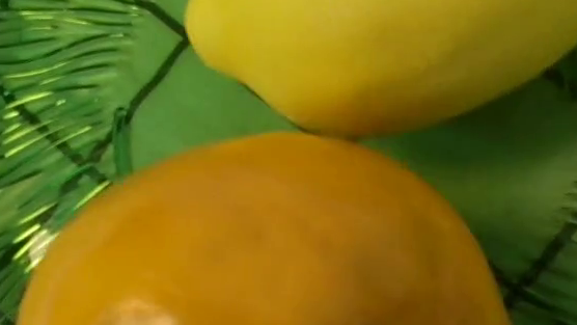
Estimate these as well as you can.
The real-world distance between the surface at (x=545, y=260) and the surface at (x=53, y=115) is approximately 9.5 centimetres.
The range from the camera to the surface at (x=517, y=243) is 16.8 centimetres.
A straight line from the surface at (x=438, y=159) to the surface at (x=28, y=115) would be 7.8 centimetres long.
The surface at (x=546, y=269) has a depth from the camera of 16.6 centimetres.
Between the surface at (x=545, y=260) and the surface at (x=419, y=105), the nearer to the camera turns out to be the surface at (x=419, y=105).
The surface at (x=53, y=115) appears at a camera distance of 18.1 centimetres.
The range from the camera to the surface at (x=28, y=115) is 18.1 centimetres.
